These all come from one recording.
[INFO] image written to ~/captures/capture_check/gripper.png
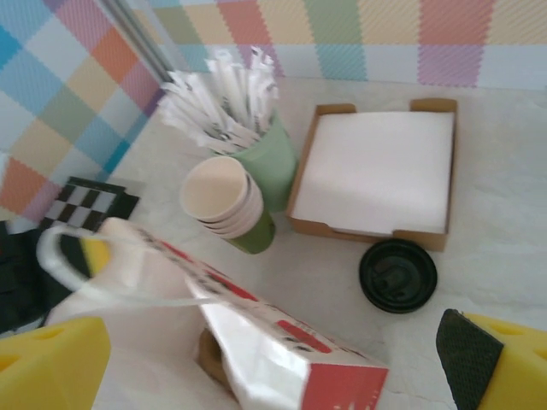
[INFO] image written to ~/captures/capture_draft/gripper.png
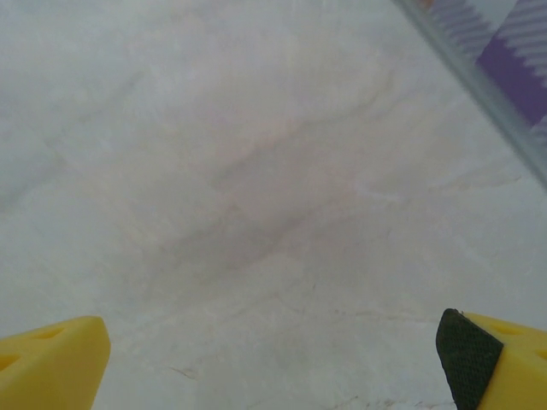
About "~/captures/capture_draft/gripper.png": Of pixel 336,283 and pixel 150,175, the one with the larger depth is pixel 150,175.
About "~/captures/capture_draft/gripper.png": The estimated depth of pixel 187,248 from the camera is 8.6 inches.
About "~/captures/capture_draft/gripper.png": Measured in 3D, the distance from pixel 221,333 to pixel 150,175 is 4.8 inches.
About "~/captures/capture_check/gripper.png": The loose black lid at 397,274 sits 16.4 inches from the camera.
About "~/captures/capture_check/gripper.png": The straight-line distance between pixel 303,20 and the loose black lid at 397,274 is 17.1 inches.
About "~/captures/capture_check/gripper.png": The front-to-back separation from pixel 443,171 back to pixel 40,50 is 7.0 inches.
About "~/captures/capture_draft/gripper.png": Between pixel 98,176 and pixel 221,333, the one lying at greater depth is pixel 98,176.
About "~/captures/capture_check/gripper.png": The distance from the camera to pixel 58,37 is 25.2 inches.
